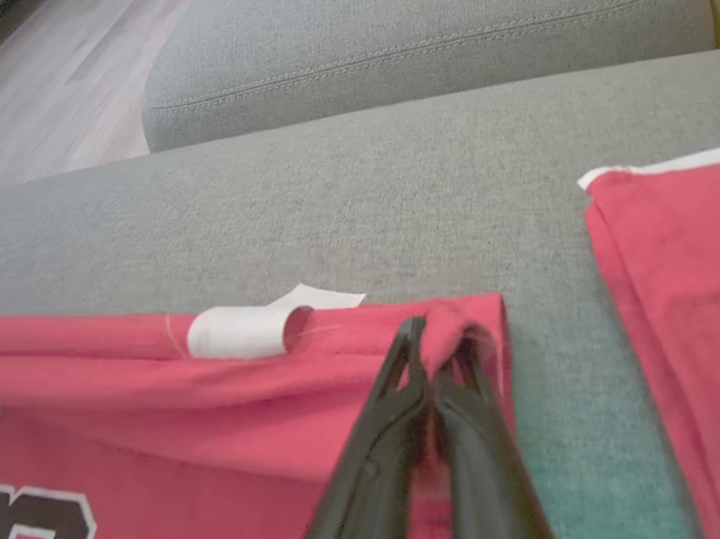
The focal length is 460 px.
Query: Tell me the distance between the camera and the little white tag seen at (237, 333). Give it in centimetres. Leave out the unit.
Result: 15.4
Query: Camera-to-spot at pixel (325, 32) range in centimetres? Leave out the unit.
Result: 42.2
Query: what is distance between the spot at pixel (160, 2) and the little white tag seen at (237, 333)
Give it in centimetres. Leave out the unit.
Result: 205.2
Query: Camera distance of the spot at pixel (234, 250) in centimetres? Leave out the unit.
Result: 23.2
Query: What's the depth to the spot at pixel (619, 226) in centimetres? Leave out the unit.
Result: 12.9
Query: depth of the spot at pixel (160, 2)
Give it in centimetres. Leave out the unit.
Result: 181.9
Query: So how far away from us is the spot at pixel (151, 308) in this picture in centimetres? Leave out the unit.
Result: 22.4
